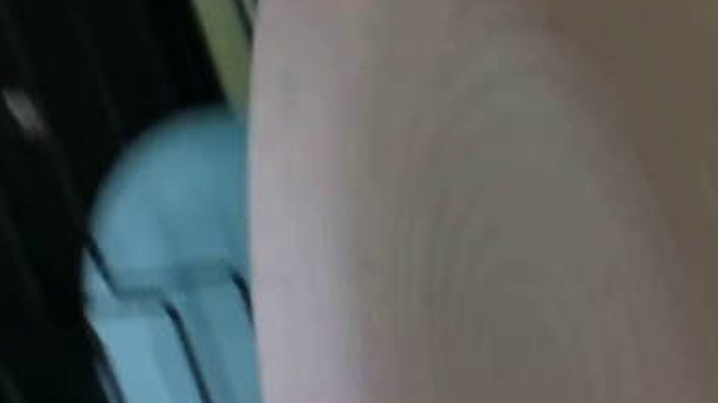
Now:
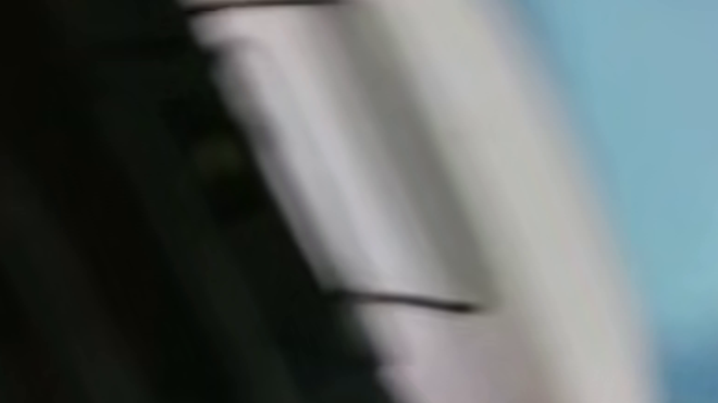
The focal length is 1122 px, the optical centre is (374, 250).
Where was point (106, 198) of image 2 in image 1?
out of view
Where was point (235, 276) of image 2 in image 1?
out of view
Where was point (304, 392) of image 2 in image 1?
out of view
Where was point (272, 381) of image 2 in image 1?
out of view
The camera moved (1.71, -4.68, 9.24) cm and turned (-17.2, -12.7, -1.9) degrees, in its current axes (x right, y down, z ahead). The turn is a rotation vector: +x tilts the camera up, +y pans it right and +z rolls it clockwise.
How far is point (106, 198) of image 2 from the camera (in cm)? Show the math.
Match in image 1: out of view, so can't triangulate
Depth by eye ≈ 35.0 cm
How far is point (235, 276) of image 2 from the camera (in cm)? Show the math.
Match in image 1: out of view, so can't triangulate
Depth by eye ≈ 37.9 cm
